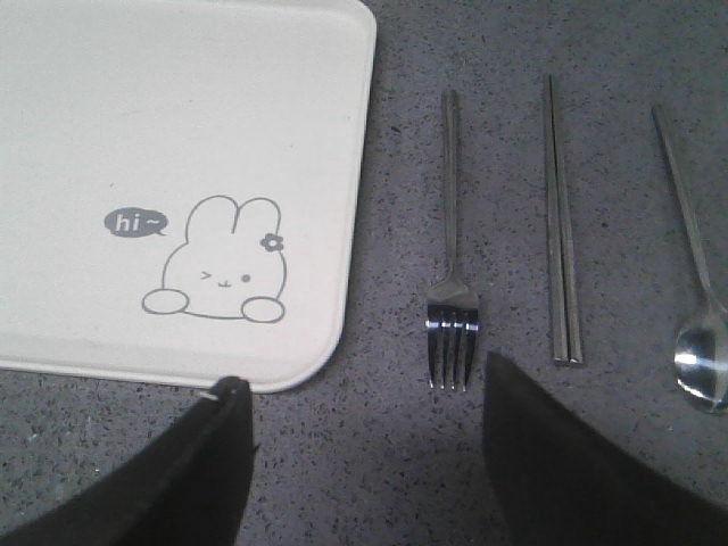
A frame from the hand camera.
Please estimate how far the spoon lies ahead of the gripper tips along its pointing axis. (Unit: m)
0.131 metres
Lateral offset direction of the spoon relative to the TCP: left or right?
Right
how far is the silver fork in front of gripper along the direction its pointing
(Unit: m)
0.179 metres
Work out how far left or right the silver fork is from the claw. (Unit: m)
Right by 0.043 metres
